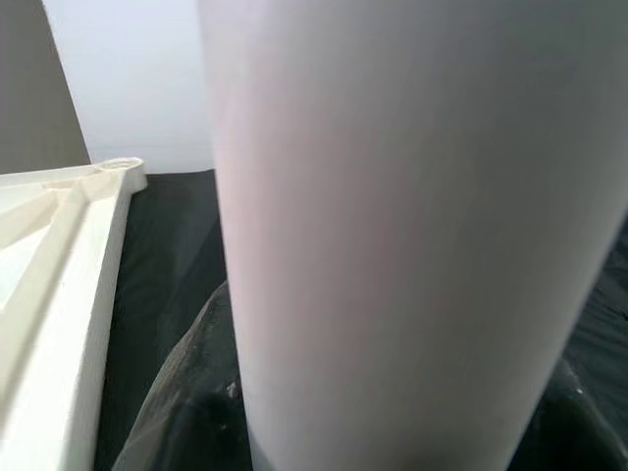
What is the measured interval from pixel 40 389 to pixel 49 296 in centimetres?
9.9

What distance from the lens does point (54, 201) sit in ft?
1.41

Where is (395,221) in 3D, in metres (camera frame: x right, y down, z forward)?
(0.009, -0.001, 0.044)

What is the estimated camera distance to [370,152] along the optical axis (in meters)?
0.04

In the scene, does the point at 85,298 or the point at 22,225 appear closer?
the point at 85,298

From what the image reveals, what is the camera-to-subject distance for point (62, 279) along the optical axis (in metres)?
0.30

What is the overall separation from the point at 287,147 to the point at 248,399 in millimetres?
39

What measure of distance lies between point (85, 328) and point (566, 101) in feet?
0.88

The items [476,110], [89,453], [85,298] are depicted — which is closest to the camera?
[476,110]

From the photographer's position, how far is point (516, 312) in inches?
1.99

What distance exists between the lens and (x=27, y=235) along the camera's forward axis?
0.37 meters

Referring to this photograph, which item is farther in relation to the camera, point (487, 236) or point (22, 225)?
point (22, 225)

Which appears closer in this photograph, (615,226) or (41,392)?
(615,226)

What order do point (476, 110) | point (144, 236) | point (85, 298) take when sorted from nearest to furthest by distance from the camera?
point (476, 110) → point (85, 298) → point (144, 236)

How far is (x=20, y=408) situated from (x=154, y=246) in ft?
0.60

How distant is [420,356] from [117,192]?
18.27 inches

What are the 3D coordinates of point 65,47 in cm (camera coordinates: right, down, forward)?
(-34.2, -25.0, 55.0)

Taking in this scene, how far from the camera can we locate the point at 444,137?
40mm

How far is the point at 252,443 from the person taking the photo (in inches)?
2.46

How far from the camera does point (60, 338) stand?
0.774 ft

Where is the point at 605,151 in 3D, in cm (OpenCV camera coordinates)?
(3.2, -0.8, 4.3)

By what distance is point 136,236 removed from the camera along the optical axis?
0.38 m
